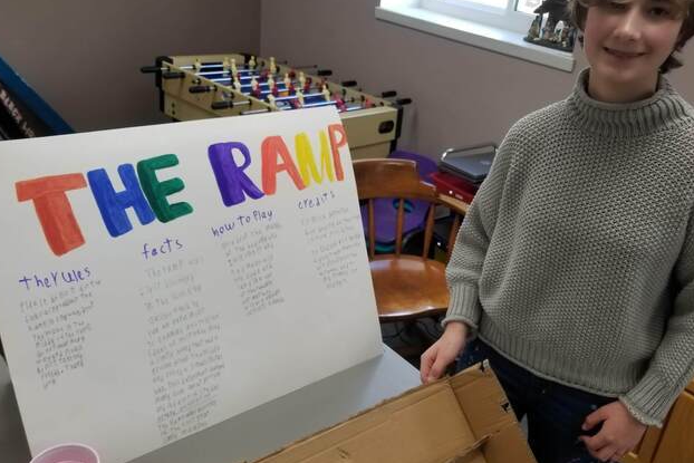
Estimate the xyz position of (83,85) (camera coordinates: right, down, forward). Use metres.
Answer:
(-1.33, -0.74, 3.24)

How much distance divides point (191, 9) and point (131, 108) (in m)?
0.62

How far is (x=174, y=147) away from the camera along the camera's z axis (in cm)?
91

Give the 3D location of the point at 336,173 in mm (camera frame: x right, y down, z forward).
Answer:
(-18, -103, 1117)

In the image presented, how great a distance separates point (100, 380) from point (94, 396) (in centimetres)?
2

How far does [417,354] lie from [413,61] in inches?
51.7

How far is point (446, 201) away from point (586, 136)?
1.13 m

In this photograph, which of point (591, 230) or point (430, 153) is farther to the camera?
point (430, 153)

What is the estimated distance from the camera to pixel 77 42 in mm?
3131

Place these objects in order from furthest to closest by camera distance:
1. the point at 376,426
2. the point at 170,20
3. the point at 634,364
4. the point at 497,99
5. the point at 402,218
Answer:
1. the point at 170,20
2. the point at 497,99
3. the point at 402,218
4. the point at 634,364
5. the point at 376,426

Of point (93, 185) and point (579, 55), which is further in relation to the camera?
point (579, 55)

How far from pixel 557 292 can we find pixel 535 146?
23 centimetres

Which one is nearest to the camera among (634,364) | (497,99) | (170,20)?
(634,364)

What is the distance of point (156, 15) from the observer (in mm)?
3308

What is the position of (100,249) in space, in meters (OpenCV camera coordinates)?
(-0.32, 0.02, 0.83)

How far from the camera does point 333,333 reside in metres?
1.09

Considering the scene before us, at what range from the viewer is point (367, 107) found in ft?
8.58

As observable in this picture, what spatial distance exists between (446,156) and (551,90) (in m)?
0.52

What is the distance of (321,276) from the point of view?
3.54ft

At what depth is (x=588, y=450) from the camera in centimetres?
104

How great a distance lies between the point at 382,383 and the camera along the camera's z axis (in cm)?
108

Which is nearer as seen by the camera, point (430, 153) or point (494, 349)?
point (494, 349)

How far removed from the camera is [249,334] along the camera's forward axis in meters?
0.97
